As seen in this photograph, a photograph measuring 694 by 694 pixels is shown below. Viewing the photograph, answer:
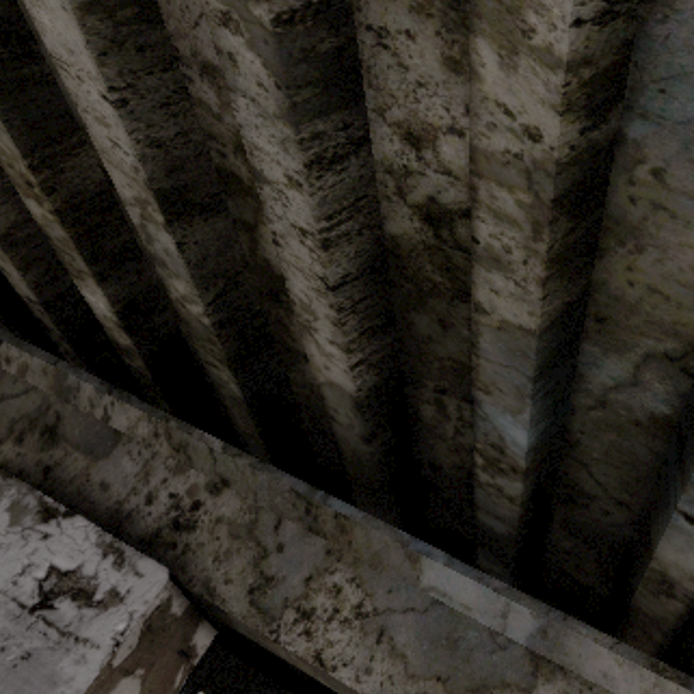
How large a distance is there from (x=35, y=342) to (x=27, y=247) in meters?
1.04

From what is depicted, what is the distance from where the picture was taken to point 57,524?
8.12 feet

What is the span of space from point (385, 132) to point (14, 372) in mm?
2063

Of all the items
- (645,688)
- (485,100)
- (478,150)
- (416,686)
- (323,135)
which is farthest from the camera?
(416,686)

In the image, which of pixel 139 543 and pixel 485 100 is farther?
pixel 139 543

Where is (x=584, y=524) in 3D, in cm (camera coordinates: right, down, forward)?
(79, 56, 228)

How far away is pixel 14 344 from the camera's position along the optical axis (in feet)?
9.47

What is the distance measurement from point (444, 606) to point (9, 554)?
1.36 metres

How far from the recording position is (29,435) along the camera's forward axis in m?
2.80

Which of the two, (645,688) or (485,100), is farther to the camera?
(645,688)

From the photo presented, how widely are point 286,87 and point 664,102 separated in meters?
0.67

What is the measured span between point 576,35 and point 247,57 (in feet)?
2.06

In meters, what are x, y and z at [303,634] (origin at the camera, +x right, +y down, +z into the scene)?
(-0.11, 0.84, 2.26)

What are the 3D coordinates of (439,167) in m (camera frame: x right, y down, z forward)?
(0.20, -0.38, 1.41)

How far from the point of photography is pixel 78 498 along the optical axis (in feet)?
8.69

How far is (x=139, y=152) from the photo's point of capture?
1.71 meters

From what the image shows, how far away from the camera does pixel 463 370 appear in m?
1.97

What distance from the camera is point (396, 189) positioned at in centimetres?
154

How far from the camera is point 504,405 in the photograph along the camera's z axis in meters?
1.66

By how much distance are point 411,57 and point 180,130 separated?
740mm

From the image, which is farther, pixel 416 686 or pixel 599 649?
pixel 416 686

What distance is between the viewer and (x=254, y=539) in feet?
7.84

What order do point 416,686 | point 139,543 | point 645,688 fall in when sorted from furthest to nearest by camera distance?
point 139,543
point 416,686
point 645,688
